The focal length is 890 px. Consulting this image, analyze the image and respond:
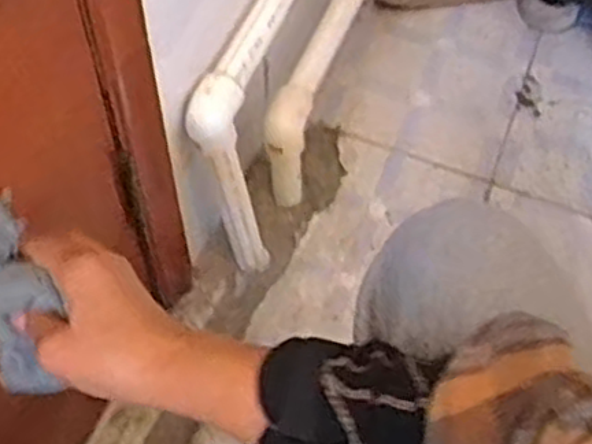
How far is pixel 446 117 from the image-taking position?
1108mm

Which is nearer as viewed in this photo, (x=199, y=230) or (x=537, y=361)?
(x=537, y=361)

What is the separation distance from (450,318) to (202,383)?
0.145 m

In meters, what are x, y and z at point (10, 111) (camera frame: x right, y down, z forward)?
(-0.173, -0.067, 0.538)

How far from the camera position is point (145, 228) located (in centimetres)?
79.9

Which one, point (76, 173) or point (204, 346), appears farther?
point (76, 173)

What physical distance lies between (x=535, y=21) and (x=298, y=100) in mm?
449

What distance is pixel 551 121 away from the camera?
111.1cm

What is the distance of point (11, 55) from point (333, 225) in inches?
22.00

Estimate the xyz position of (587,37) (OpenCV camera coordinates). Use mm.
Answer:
(383, -242, 1156)

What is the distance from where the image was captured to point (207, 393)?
46.0 cm

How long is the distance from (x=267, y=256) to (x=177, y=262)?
0.136 meters

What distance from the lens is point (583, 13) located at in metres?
1.157

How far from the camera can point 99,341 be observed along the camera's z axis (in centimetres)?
47.4

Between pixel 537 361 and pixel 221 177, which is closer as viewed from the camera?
pixel 537 361

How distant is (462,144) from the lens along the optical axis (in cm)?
108.5

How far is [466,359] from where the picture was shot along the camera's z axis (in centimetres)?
43.5

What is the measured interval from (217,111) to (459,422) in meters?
0.434

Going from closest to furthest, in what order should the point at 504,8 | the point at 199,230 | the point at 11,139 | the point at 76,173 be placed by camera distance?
the point at 11,139, the point at 76,173, the point at 199,230, the point at 504,8

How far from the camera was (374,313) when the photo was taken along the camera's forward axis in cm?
53.5

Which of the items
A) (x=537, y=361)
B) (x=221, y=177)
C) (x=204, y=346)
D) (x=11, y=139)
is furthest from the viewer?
(x=221, y=177)

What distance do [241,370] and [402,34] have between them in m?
0.800

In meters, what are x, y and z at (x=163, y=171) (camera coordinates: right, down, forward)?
(-0.115, -0.044, 0.775)
